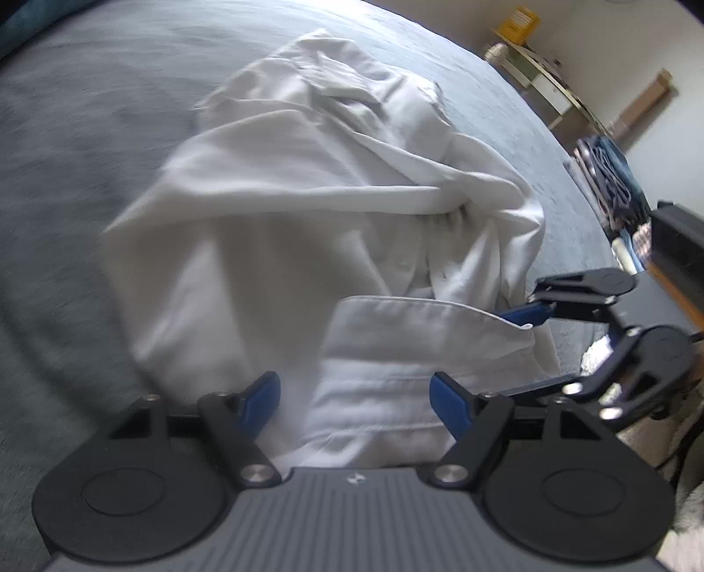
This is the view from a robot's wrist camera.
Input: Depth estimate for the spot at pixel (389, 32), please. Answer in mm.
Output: Roughly 567 millimetres.
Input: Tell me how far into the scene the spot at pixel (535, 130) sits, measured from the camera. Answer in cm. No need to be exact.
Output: Roughly 71 centimetres.
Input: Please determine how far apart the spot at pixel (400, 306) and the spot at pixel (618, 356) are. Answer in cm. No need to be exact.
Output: Roughly 11 centimetres.
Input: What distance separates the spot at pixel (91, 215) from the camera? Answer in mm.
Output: Roughly 135 millimetres.
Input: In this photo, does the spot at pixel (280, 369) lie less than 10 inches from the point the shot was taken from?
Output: Yes.
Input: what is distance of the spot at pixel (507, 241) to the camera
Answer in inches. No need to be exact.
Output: Roughly 10 inches.
